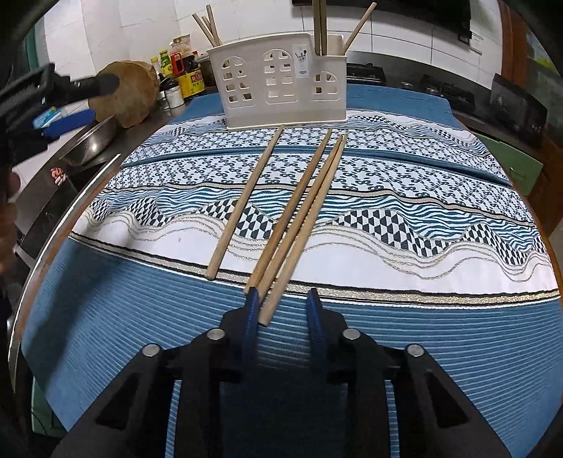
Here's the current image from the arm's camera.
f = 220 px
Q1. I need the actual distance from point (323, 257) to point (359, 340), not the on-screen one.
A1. Around 85 mm

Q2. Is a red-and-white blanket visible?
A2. No

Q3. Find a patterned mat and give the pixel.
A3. (422, 225)

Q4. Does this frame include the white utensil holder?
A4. Yes

